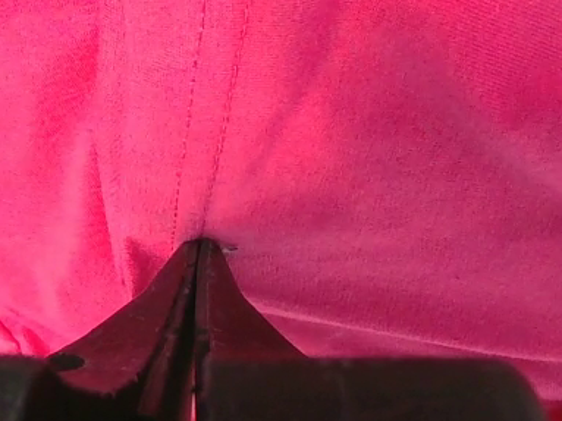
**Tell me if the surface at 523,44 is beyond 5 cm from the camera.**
yes

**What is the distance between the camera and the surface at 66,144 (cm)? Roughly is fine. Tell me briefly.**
13 cm.

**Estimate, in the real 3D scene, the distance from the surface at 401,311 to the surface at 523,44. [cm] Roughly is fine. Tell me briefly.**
Around 7 cm.

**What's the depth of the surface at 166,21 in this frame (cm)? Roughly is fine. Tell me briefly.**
Maybe 10 cm.

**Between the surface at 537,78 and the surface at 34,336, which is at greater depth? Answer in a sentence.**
The surface at 34,336 is farther.

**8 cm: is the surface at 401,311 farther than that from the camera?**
yes

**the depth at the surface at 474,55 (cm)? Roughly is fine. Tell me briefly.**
About 10 cm from the camera.

